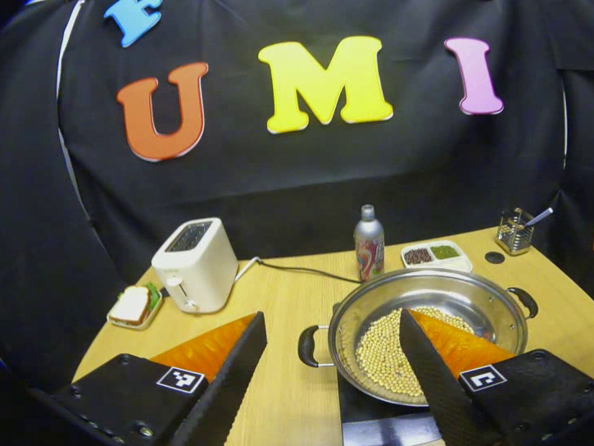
Please tell me the depth of the point at (119,172) as seen from the camera. Give it in m.
=> 0.682 metres
Could you check if the point at (563,206) is closer to the camera than 0.23 metres? Write 1 for yes and 0 for no.
=> 0
Please report the distance between the lens and the point at (339,222). Give it in m.
=> 0.763 metres
Tell me how far into the scene the point at (192,137) sits, measured from the camera. Give it in m.
=> 0.672 metres
